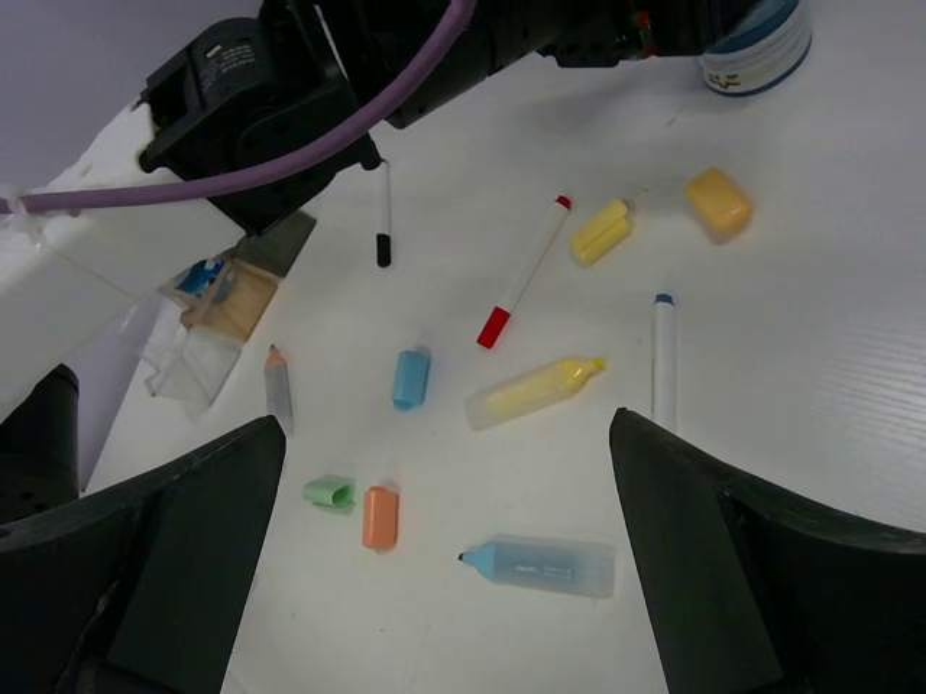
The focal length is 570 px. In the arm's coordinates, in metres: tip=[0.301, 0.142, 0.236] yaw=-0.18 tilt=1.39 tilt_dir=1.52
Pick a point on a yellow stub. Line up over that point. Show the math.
Yellow stub: at (609, 227)
Going straight down, the gripper lands at: (689, 532)
Offset right in the picture ≈ -0.008 m
Offset up in the picture ≈ 0.189 m
Picture right, in the arm's axes = (cos(yaw), sin(yaw)) = (cos(-0.18), sin(-0.18)) = (0.984, -0.179)
Picture up, in the arm's axes = (-sin(yaw), cos(yaw)) = (0.179, 0.984)
Move = offset right × picture right + offset up × picture up = -0.008 × (0.984, -0.179) + 0.189 × (0.179, 0.984) = (0.026, 0.187) m
New position = tip + move = (0.301, 0.142) + (0.026, 0.187) = (0.327, 0.329) m
Length of the move = √(0.026² + 0.187²) = 0.189 m
Lined up before the move (within 0.02 m)? 0.189 ≥ 0.02, so no
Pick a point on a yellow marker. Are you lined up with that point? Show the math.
Yellow marker: at (551, 383)
Going straight down, the gripper lands at: (689, 532)
Offset right in the picture ≈ -0.063 m
Offset up in the picture ≈ 0.096 m
Picture right, in the arm's axes = (cos(yaw), sin(yaw)) = (cos(-0.18), sin(-0.18)) = (0.984, -0.179)
Picture up, in the arm's axes = (-sin(yaw), cos(yaw)) = (0.179, 0.984)
Move = offset right × picture right + offset up × picture up = -0.063 × (0.984, -0.179) + 0.096 × (0.179, 0.984) = (-0.045, 0.106) m
New position = tip + move = (0.301, 0.142) + (-0.045, 0.106) = (0.256, 0.248) m
Length of the move = √((-0.045)² + 0.106²) = 0.115 m
Lined up (within 0.02 m)? 0.115 ≥ 0.02, so no
